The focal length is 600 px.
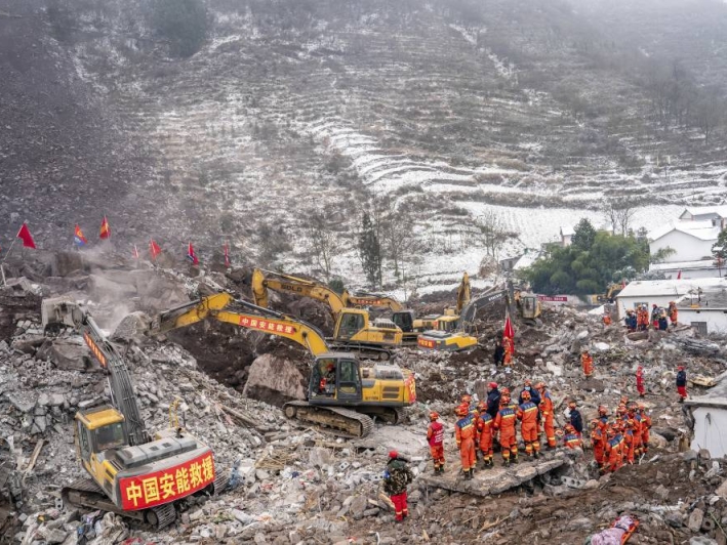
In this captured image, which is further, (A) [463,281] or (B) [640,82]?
(B) [640,82]

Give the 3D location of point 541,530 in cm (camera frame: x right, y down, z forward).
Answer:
(213, 308, 710)

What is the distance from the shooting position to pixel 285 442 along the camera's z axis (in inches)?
485

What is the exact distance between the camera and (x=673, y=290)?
27.4 metres

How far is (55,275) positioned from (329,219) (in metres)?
27.0

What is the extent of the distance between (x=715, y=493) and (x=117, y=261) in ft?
74.6

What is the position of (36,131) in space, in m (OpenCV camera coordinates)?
(-24.08, -10.38, 43.92)

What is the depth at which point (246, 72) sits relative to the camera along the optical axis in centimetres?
6762

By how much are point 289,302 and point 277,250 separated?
1905cm

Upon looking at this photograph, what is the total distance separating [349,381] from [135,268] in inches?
483

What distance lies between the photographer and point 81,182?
39.4 meters

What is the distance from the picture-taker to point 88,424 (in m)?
9.44

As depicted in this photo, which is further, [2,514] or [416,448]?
[416,448]

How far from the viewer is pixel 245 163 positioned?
53.2 m

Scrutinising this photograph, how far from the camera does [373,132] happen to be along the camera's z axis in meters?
60.2

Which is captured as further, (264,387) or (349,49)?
(349,49)

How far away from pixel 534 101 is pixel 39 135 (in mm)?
53832

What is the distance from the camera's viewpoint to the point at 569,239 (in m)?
47.5

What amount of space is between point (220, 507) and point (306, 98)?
59.7 m

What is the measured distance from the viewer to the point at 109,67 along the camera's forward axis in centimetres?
6499

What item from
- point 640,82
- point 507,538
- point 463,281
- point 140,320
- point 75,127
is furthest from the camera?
point 640,82

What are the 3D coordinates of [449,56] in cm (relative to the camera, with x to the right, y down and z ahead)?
(1130, -2832, 7801)

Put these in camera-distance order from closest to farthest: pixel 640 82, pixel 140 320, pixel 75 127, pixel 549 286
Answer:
pixel 140 320
pixel 549 286
pixel 75 127
pixel 640 82
